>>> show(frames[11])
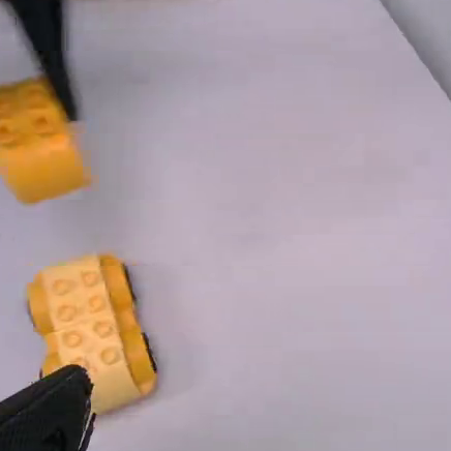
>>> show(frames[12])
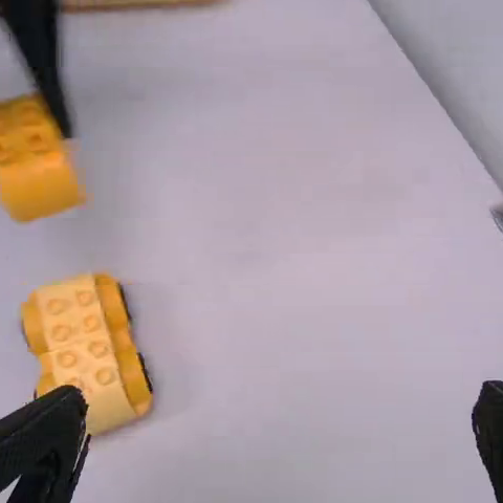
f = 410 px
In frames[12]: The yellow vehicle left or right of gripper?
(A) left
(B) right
(A) left

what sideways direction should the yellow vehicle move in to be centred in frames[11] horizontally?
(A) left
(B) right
(B) right

